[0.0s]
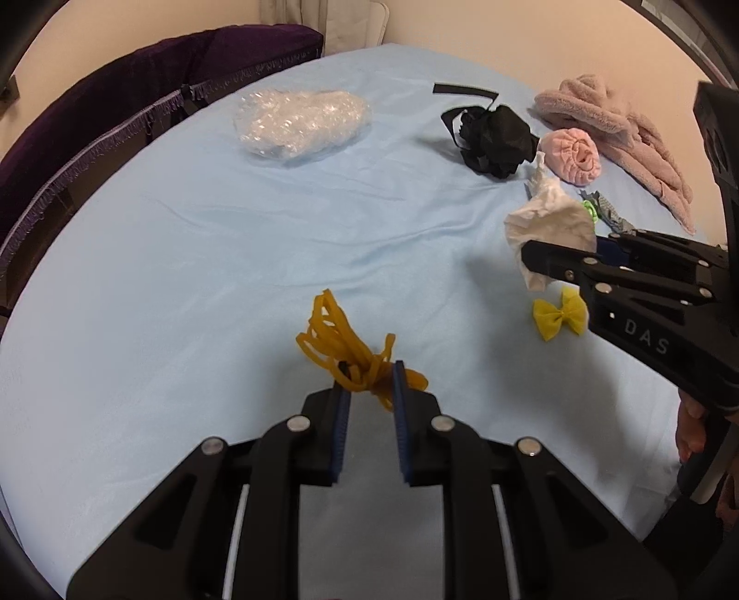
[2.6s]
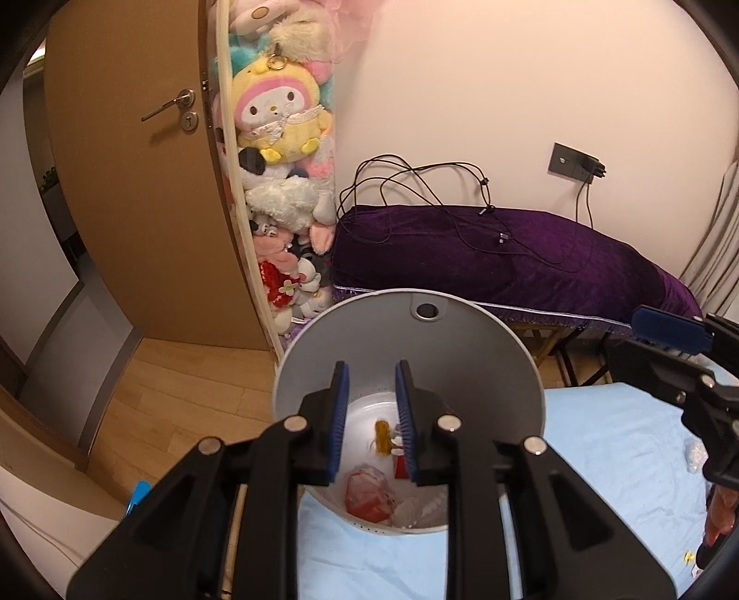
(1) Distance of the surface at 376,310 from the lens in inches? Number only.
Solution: 11.6
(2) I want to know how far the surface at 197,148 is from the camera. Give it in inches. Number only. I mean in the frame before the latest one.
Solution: 11.0
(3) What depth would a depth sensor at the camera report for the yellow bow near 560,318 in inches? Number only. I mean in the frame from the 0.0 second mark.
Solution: 7.6
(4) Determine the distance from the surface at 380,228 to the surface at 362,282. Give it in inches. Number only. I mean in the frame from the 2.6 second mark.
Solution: 5.8
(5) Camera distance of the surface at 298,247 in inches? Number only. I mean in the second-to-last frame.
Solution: 8.4
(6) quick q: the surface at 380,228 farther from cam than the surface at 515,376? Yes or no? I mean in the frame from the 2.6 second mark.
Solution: Yes.
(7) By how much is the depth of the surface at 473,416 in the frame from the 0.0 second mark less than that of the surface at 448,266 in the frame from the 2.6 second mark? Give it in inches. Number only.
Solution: 16.1
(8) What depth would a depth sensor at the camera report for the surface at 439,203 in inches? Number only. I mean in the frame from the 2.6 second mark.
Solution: 28.8
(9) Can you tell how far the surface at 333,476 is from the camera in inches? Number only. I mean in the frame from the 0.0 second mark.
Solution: 2.5
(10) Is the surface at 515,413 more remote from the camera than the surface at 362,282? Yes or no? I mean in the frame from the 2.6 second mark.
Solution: No.
